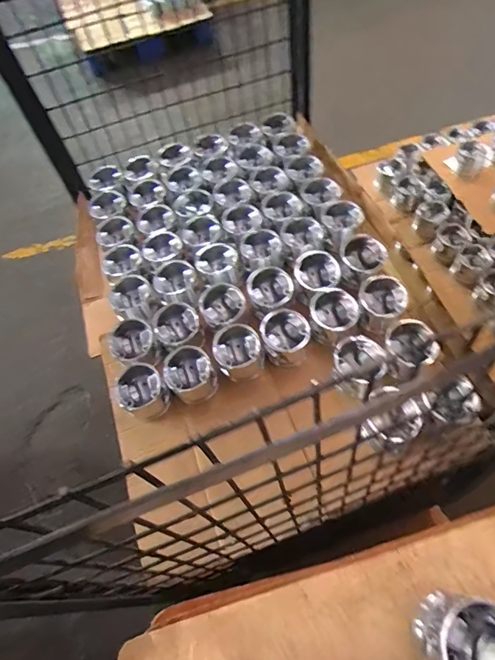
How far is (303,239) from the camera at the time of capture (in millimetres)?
1009

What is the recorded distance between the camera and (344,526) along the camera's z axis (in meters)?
1.019

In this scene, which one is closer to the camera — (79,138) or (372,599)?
(372,599)

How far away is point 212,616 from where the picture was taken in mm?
571

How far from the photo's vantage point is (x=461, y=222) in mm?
1414

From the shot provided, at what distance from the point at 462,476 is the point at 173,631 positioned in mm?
672

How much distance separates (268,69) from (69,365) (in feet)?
3.942

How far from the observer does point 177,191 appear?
1.123 m

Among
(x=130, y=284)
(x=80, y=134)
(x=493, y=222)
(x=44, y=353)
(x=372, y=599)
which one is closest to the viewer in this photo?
(x=372, y=599)

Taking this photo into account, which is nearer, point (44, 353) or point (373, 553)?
point (373, 553)

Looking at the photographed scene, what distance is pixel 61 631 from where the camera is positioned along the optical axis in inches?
43.69

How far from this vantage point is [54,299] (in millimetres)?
1771

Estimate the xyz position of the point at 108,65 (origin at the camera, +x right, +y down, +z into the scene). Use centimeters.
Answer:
(-51.3, -97.8, 163.5)

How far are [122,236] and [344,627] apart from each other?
0.898 m

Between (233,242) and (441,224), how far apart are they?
0.738 meters

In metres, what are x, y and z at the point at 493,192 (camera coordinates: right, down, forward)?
(0.783, -0.438, 1.410)

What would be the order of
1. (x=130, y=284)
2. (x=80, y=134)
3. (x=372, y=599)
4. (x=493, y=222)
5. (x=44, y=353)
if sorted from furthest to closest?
(x=44, y=353), (x=493, y=222), (x=80, y=134), (x=130, y=284), (x=372, y=599)

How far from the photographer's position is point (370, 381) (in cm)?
81.4

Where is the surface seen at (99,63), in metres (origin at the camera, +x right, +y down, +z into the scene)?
(-0.549, -0.989, 1.644)

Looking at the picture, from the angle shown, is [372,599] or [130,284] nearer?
[372,599]

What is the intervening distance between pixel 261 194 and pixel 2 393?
1.099m

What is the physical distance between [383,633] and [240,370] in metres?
0.479

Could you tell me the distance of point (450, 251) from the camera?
1378 mm
